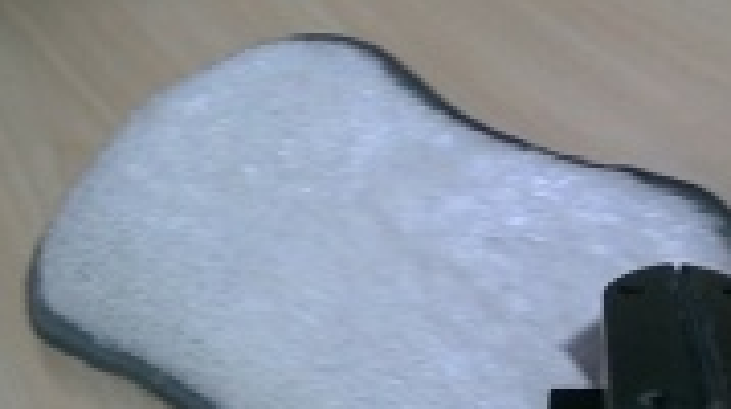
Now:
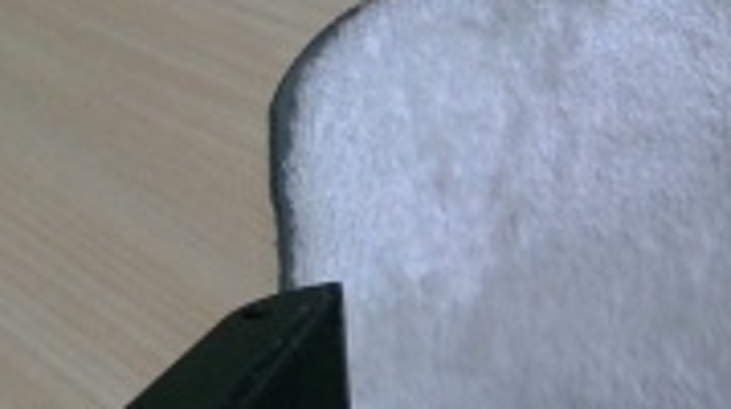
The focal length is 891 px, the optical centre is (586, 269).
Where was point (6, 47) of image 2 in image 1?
[621, 70]
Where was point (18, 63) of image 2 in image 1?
[634, 86]
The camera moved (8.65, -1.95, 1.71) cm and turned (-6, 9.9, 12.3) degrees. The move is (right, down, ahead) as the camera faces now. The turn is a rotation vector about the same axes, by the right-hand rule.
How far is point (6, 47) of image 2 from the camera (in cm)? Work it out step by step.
Same point in image 1: (621, 70)
Lens distortion: small
With the camera's turn undone = (621, 70) rotated by (6, -9.9, -12.3) degrees = (410, -20)
Parallax in x = 410 - 6 = 404 px
Pixels from centre = 410 - 586 = -176 px
Depth = (focal length * move right - pixels from centre * move ahead) / parallax = (891 * 8.65 - (-176) * 1.71) / 404 = (7707.15 - (-300.96)) / 404 = 8008.11 / 404 = 19.8 cm
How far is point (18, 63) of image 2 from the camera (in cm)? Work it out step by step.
Same point in image 1: (634, 86)
Lens distortion: small
With the camera's turn undone = (634, 86) rotated by (6, -9.9, -12.3) degrees = (428, -5)
Parallax in x = 428 - 18 = 410 px
Pixels from centre = 428 - 586 = -158 px
Depth = (focal length * move right - pixels from centre * move ahead) / parallax = (891 * 8.65 - (-158) * 1.71) / 410 = (7707.15 - (-270.18)) / 410 = 7977.33 / 410 = 19.5 cm
